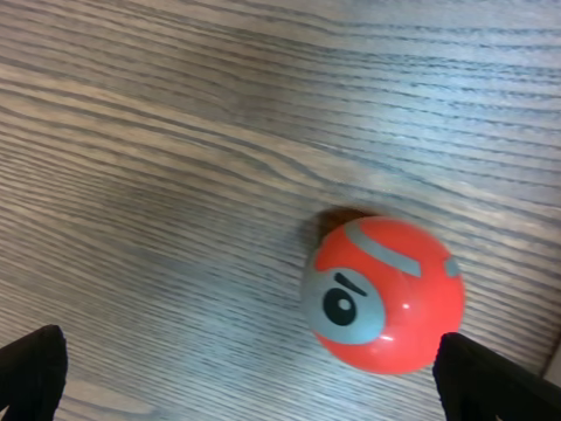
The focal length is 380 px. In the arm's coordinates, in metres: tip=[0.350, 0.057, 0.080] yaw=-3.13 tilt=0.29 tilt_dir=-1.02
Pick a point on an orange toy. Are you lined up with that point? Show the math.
Orange toy: at (383, 296)
Spot straight below the gripper: (280, 245)
Error right in the picture ≈ 0.037 m
Error up in the picture ≈ 0.003 m
Picture right, in the arm's axes = (cos(yaw), sin(yaw)) = (cos(-3.13), sin(-3.13)) = (-1.000, -0.012)
Picture up, in the arm's axes = (-sin(yaw), cos(yaw)) = (0.012, -1.000)
Move = error right × picture right + error up × picture up = 0.037 × (-1.000, -0.012) + 0.003 × (0.012, -1.000) = (-0.037, -0.003) m
Target = tip + move = (0.350, 0.057) + (-0.037, -0.003) = (0.313, 0.054) m
Distance to move = √((-0.037)² + (-0.003)²) = 0.037 m
Lined up (within 0.02 m)? 0.037 ≥ 0.02, so no
